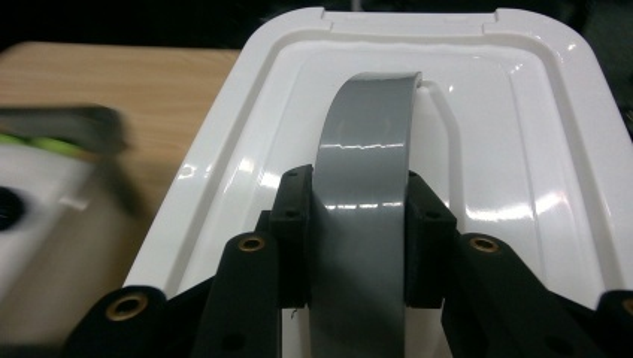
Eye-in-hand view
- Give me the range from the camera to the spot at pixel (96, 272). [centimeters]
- 17.9 centimeters
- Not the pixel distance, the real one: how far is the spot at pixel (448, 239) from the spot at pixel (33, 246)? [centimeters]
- 17.5 centimeters
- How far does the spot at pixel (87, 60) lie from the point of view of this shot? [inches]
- 18.8 inches
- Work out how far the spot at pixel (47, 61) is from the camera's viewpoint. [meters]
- 0.487 meters
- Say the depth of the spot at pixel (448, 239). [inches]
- 2.9 inches
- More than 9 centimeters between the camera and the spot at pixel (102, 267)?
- yep
